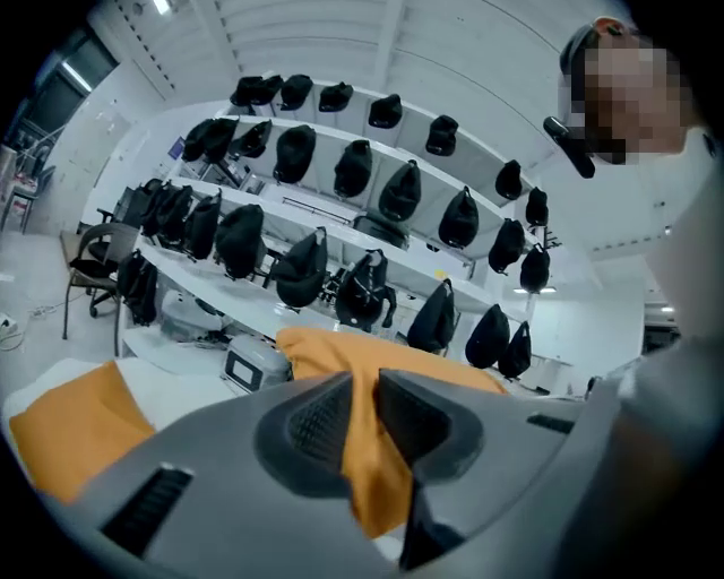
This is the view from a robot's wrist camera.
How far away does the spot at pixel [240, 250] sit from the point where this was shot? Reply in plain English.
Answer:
The camera is separated from the spot at pixel [240, 250] by 44.3 centimetres.
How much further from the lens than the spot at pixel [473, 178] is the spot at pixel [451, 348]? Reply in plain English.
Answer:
Taking the spot at pixel [473, 178] as the reference, the spot at pixel [451, 348] is farther away by 24.1 centimetres.
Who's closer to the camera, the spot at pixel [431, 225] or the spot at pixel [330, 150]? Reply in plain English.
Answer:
Of the spot at pixel [431, 225] and the spot at pixel [330, 150], the shallower in depth is the spot at pixel [330, 150].
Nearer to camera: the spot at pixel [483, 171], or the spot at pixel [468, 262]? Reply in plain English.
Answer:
Out of the spot at pixel [483, 171] and the spot at pixel [468, 262], closest to the camera is the spot at pixel [483, 171].
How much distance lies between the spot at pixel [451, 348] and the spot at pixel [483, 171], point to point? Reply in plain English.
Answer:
Measured in 3D, the distance from the spot at pixel [451, 348] to the spot at pixel [483, 171] is 124.1 centimetres.
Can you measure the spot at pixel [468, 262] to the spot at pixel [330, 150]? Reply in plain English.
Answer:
From the spot at pixel [468, 262] to the spot at pixel [330, 150] it is 124.4 centimetres.
